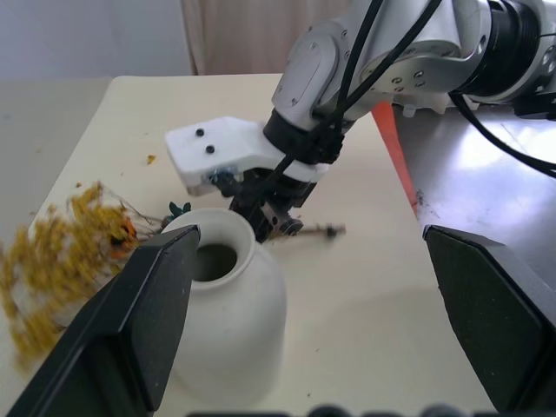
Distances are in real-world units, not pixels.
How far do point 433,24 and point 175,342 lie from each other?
19.8cm

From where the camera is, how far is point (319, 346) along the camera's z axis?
0.262 meters

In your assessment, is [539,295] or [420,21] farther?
[420,21]

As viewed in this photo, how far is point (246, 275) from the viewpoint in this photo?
0.166 metres

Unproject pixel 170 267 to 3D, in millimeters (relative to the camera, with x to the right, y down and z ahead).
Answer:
(-25, 13, 79)

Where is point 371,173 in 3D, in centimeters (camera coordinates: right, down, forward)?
(10.6, -4.4, 39.7)

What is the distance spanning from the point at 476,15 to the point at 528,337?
0.195 meters

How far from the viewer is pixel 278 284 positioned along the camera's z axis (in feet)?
0.622

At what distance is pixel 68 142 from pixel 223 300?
1.349 feet

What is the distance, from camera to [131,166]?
0.412 meters

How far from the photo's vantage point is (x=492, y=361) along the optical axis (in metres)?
0.072

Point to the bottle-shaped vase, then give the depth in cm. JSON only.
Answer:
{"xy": [228, 304], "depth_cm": 15.8}

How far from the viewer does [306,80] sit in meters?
0.224

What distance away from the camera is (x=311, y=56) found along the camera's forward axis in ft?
0.730

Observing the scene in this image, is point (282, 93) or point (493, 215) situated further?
point (493, 215)

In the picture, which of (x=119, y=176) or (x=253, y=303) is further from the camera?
(x=119, y=176)

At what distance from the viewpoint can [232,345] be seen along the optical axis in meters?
0.163

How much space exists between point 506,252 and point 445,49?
0.516ft
